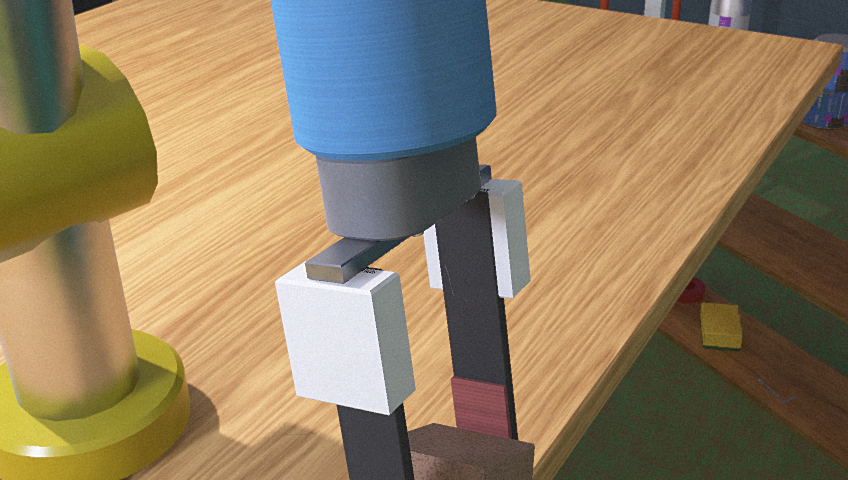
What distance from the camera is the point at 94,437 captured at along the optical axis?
1.877 ft

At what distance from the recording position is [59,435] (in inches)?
22.61

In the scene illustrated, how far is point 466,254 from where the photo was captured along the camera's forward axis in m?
0.369

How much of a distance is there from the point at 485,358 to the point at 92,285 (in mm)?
272

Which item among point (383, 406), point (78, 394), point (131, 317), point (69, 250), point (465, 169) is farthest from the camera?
point (131, 317)

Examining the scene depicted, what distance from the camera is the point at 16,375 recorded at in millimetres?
579

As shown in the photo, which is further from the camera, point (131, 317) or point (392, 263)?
point (392, 263)

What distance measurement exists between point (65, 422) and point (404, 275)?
0.947ft

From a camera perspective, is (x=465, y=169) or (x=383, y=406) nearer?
(x=383, y=406)

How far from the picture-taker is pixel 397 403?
30.4 centimetres

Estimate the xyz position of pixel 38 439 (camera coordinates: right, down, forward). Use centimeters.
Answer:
(-22.0, 11.4, 57.2)

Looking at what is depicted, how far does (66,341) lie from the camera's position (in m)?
0.560

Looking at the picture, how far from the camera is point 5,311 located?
21.72 inches

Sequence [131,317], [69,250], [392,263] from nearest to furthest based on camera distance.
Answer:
[69,250] → [131,317] → [392,263]

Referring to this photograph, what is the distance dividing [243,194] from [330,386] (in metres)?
0.622

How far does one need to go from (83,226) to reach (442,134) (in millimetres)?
313

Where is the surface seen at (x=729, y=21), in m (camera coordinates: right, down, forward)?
(0.465, -0.333, 1.524)

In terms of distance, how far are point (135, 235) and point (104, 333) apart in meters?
0.286

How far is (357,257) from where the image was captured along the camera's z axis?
11.73 inches

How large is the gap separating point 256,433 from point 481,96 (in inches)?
15.07

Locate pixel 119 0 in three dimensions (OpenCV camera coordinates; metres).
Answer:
(-0.443, -0.349, 1.456)

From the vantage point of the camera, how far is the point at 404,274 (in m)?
0.784

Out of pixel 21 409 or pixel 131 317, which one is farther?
pixel 131 317
